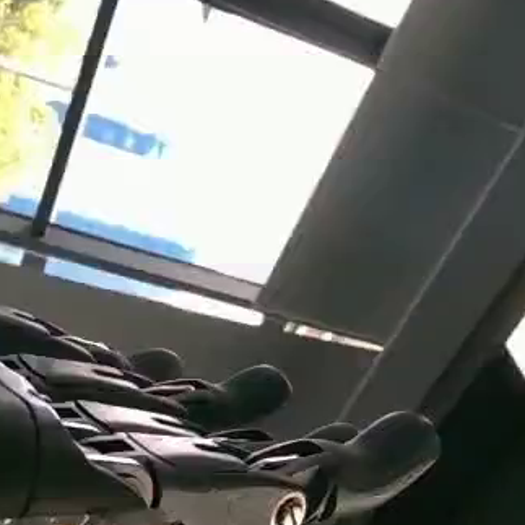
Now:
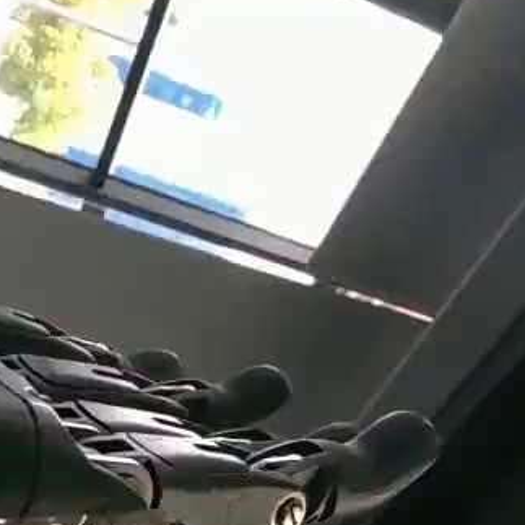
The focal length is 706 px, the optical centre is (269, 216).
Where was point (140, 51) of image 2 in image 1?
[76, 96]
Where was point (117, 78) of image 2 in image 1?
[57, 123]
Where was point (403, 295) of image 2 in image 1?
[353, 325]
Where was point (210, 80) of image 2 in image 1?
[152, 118]
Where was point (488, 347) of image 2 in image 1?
[439, 371]
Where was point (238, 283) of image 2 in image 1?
[188, 327]
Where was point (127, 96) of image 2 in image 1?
[65, 141]
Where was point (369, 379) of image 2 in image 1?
[325, 412]
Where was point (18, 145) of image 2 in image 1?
out of view
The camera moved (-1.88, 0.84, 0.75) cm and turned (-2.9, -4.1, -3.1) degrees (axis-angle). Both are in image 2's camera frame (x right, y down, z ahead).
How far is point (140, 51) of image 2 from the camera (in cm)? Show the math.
In image 1: (76, 96)
Lens distortion: small
Without the rotation = (76, 96) rotated by (2.9, 4.1, 3.1) degrees = (135, 52)
Shift in x = 135 - 140 = -5 px, too small to triangulate
Depth: about 308.9 cm
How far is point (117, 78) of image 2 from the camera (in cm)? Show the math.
In image 1: (57, 123)
Lens distortion: small
Without the rotation = (57, 123) rotated by (2.9, 4.1, 3.1) degrees = (116, 79)
Shift in x = 116 - 117 = -1 px, too small to triangulate
Depth: about 318.3 cm
